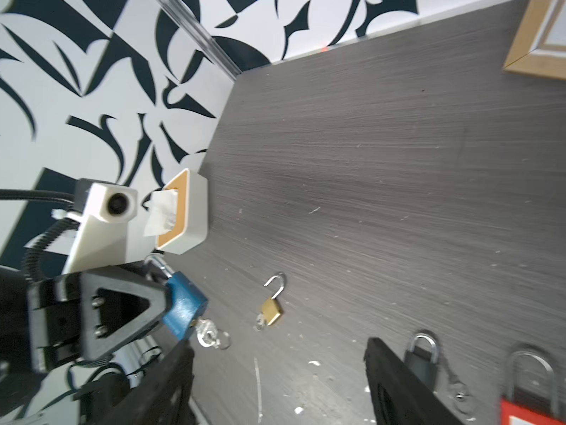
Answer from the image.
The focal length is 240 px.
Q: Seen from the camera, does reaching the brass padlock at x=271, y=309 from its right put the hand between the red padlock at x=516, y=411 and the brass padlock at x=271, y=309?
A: yes
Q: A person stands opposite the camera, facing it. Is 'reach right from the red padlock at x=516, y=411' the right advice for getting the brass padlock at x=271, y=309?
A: yes
